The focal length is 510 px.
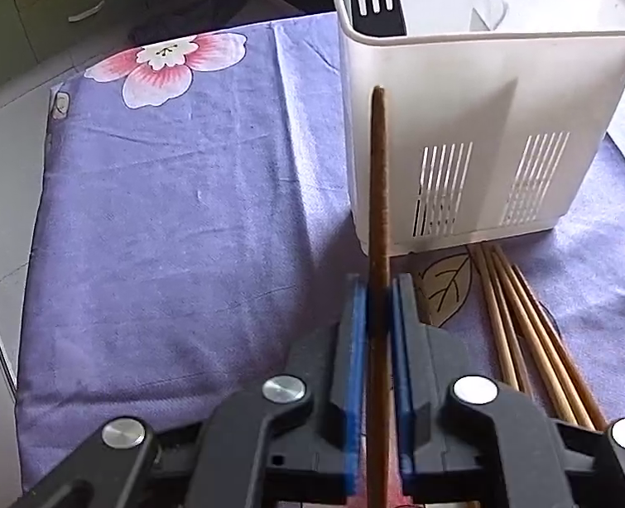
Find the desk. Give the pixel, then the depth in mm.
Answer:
(182, 220), 331 mm

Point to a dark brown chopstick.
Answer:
(378, 253)

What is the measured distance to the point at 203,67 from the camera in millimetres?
427

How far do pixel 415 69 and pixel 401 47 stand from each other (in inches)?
0.52

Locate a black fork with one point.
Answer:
(377, 1)

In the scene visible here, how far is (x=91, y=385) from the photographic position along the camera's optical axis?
26.9cm

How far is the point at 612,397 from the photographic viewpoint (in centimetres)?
23.8

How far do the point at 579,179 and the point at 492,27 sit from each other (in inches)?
4.01

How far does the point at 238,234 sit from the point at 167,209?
0.06 m

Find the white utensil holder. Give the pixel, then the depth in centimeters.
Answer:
(488, 121), 21.0 centimeters

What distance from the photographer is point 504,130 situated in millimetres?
216

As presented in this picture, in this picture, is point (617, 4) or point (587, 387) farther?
point (587, 387)

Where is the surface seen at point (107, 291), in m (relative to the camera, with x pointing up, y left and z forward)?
(-0.027, 0.129, 0.304)

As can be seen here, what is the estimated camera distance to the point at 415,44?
0.17 metres

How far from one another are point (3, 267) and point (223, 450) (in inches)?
54.88

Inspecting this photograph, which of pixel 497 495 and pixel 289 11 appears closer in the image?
pixel 497 495

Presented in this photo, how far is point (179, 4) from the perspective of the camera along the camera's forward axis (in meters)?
1.76

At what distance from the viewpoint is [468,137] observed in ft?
0.72

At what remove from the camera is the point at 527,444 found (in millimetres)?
68

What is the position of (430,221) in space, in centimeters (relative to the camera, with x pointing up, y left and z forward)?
(1.7, -6.5, 27.3)

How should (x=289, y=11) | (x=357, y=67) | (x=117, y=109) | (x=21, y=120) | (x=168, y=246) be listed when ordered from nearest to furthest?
(x=357, y=67) < (x=168, y=246) < (x=117, y=109) < (x=21, y=120) < (x=289, y=11)
